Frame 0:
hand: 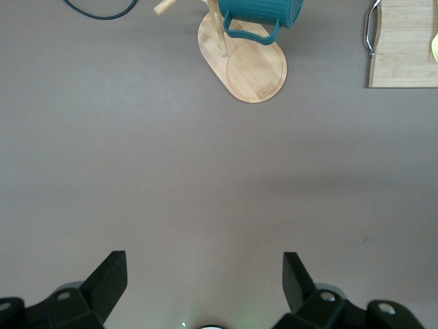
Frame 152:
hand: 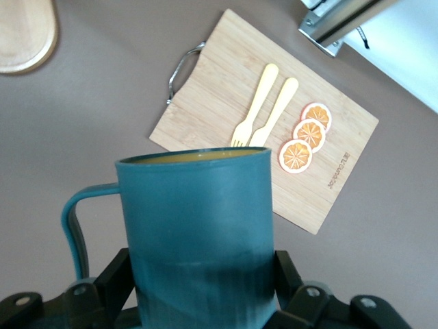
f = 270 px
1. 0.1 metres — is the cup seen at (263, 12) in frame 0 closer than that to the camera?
No
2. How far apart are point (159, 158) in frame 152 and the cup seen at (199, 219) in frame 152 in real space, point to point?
It's about 0.059 metres.
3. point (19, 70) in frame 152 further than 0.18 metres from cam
Yes
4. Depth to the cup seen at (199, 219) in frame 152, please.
Somewhere near 0.108 metres.
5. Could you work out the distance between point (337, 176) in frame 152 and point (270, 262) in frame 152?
About 0.382 metres apart.
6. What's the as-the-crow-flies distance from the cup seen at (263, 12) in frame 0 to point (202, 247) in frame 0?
Close to 0.522 metres.
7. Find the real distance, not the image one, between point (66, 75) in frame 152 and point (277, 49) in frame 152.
About 0.328 metres, straight-line.
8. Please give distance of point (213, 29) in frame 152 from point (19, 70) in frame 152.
They're about 0.290 metres apart.
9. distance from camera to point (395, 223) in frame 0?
0.635 metres, roughly.
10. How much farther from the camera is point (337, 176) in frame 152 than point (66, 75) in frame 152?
It's 0.080 metres farther away.
